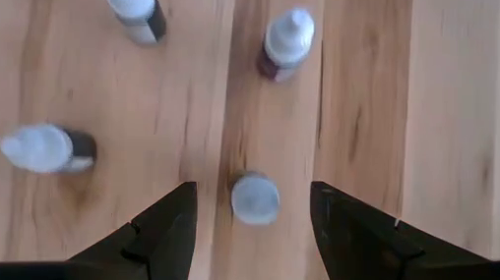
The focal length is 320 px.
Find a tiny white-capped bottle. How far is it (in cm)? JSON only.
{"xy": [45, 148], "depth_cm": 10.9}
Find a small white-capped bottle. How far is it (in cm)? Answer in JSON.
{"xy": [133, 0], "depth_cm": 11.6}
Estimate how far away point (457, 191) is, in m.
0.15
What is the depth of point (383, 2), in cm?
15.9
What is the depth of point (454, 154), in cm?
15.4
